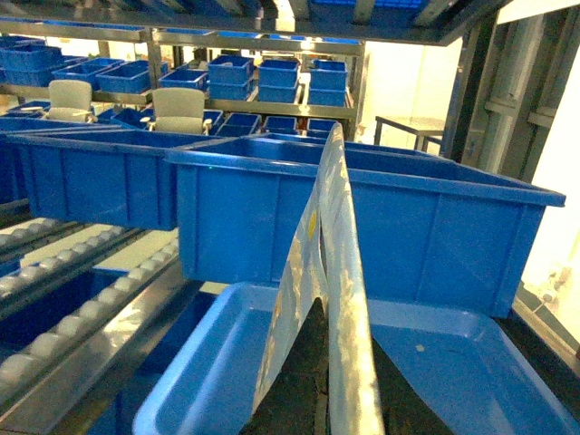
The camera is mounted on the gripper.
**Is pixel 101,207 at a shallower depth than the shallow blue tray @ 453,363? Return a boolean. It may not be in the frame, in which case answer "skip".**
false

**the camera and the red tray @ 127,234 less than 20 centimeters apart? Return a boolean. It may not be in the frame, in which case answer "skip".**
skip

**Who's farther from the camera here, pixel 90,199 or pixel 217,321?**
pixel 90,199

